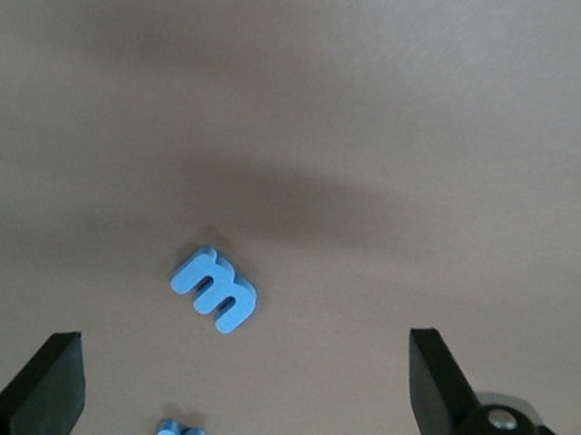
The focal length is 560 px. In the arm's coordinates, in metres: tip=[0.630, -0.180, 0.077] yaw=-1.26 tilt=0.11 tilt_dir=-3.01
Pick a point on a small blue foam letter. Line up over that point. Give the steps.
Small blue foam letter: pixel (208, 272)
Spot straight below the gripper: (260, 232)
Offset right in the image ≈ -0.023 m
Offset up in the image ≈ -0.015 m
Image right, in the arm's axes = (cos(yaw), sin(yaw)) = (cos(-1.26), sin(-1.26)) = (0.306, -0.952)
Image up, in the arm's axes = (-sin(yaw), cos(yaw)) = (0.952, 0.306)
Move = offset right × image right + offset up × image up = -0.023 × (0.306, -0.952) + (-0.015) × (0.952, 0.306) = (-0.021, 0.017) m
New position = tip + move = (0.630, -0.180) + (-0.021, 0.017) = (0.609, -0.163) m
Length of the move = √((-0.021)² + 0.017²) = 0.027 m
Already lined up (within 0.02 m)? 0.027 ≥ 0.02, so no
